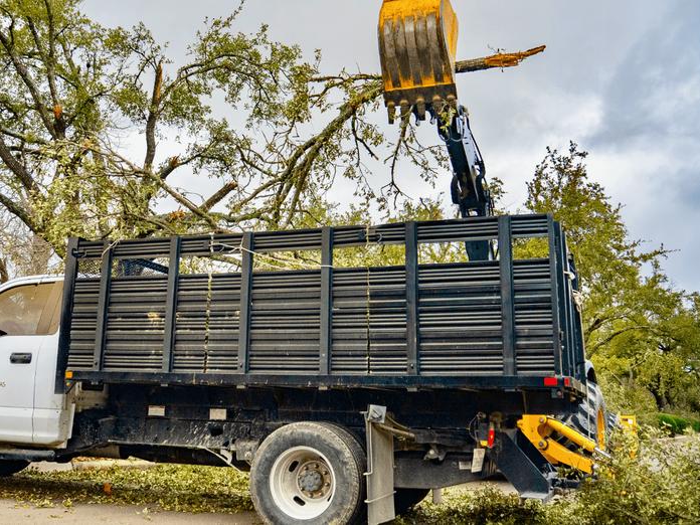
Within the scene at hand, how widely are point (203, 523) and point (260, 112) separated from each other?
1094cm

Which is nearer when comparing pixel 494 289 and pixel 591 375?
pixel 494 289

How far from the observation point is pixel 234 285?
22.5ft

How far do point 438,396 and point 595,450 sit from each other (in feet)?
4.27

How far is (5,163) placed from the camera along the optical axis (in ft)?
53.7

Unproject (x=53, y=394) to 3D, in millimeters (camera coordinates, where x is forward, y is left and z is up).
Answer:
(7429, 2942, -1316)

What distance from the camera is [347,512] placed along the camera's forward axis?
20.1ft

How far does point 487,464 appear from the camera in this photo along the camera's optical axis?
6427mm

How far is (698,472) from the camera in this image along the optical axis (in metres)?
5.73

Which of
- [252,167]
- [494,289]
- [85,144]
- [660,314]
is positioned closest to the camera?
[494,289]

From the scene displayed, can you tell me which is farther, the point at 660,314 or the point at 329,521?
the point at 660,314

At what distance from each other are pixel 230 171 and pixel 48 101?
437 centimetres

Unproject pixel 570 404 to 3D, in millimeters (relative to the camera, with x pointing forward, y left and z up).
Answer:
(6298, -1763, -1141)

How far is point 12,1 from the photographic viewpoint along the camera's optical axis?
1511 centimetres

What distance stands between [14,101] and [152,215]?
713cm

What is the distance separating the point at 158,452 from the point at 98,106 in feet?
36.7

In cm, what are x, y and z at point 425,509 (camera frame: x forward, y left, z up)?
(829, -81, -264)

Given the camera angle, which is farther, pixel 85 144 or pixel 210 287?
pixel 85 144

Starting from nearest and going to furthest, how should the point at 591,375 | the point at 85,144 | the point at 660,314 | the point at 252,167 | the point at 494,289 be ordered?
the point at 494,289, the point at 591,375, the point at 85,144, the point at 252,167, the point at 660,314

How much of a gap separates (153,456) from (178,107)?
11472 millimetres

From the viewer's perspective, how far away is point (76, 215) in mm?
9982

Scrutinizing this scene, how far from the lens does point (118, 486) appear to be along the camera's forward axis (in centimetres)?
916

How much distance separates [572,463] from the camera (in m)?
6.43
